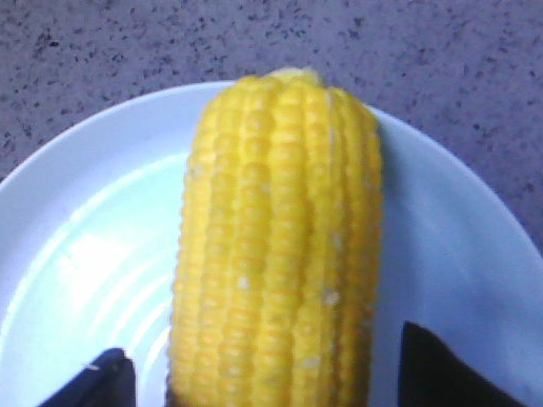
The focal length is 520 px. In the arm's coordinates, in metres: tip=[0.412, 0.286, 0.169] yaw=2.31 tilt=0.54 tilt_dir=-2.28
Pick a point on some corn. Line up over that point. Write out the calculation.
Corn: pixel (277, 273)
Going straight down, the gripper lands at: (274, 382)
Gap right in the image ~ 0.001 m
Gap up in the image ~ 0.023 m
Image right, in the arm's axes = (cos(yaw), sin(yaw)) = (cos(2.31), sin(2.31)) = (-0.674, 0.739)
Image up, in the arm's axes = (-sin(yaw), cos(yaw)) = (-0.739, -0.674)
Move = gap right * image right + gap up * image up = 0.001 * (-0.674, 0.739) + 0.023 * (-0.739, -0.674) = (-0.018, -0.015) m
New position = tip + move = (0.412, 0.286) + (-0.018, -0.015) = (0.394, 0.271) m
Length of the move = sqrt((-0.018)**2 + (-0.015)**2) = 0.023 m
Lined up to begin with (within 0.02 m)? 0.023 >= 0.02, so no
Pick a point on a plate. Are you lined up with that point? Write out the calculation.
Plate: pixel (57, 273)
Going straight down, the gripper lands at: (274, 382)
Gap right in the image ~ -0.072 m
Gap up in the image ~ 0.031 m
Image right, in the arm's axes = (cos(yaw), sin(yaw)) = (cos(2.31), sin(2.31)) = (-0.674, 0.739)
Image up, in the arm's axes = (-sin(yaw), cos(yaw)) = (-0.739, -0.674)
Move = gap right * image right + gap up * image up = -0.072 * (-0.674, 0.739) + 0.031 * (-0.739, -0.674) = (0.026, -0.074) m
New position = tip + move = (0.412, 0.286) + (0.026, -0.074) = (0.438, 0.212) m
Length of the move = sqrt(0.026**2 + (-0.074)**2) = 0.078 m
Lined up (within 0.02 m)? 0.078 >= 0.02, so no
